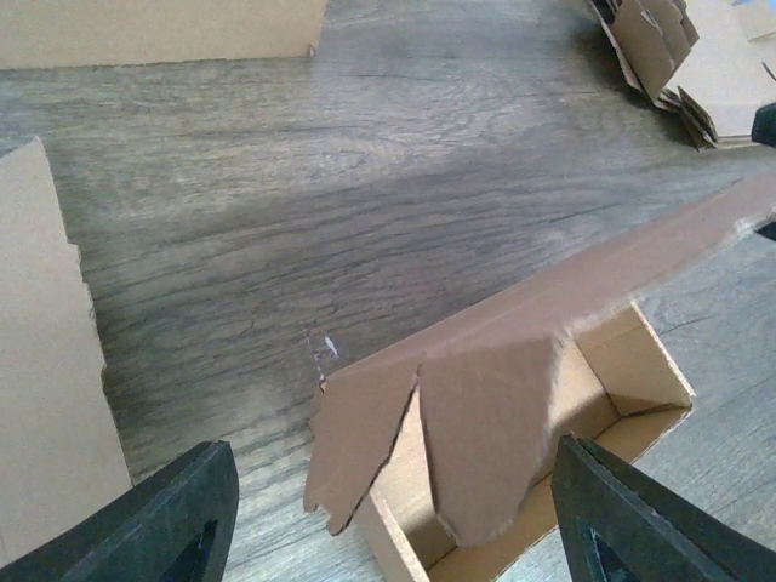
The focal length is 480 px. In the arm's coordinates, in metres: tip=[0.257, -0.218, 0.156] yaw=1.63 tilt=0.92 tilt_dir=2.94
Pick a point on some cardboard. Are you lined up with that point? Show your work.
Cardboard: at (63, 466)
Where the gripper would land if lowered vertically: (294, 497)
Error right in the image ≈ -0.091 m
Error up in the image ≈ 0.008 m
Image right, in the arm's axes = (cos(yaw), sin(yaw)) = (cos(1.63), sin(1.63)) = (-0.059, 0.998)
Image up, in the arm's axes = (-sin(yaw), cos(yaw)) = (-0.998, -0.059)
Move = error right · image right + error up · image up = -0.091 · (-0.059, 0.998) + 0.008 · (-0.998, -0.059) = (-0.003, -0.091) m
Target = tip + move = (0.257, -0.218) + (-0.003, -0.091) = (0.254, -0.309) m
Distance to move = √((-0.003)² + (-0.091)²) = 0.091 m
Lined up (within 0.02 m)? 0.091 ≥ 0.02, so no
